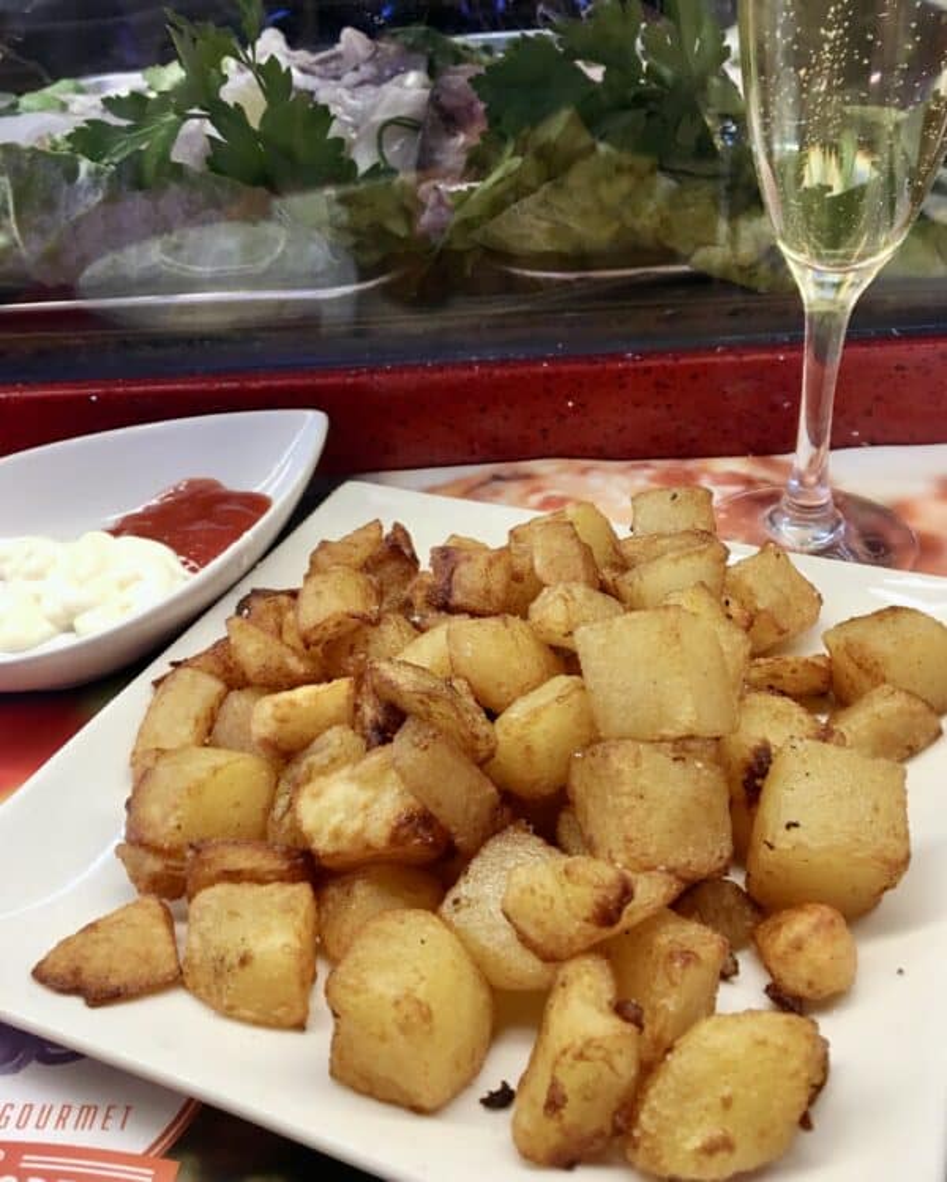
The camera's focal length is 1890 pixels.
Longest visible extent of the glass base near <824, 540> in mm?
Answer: 56 mm
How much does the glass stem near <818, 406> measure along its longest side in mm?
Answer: 73 mm
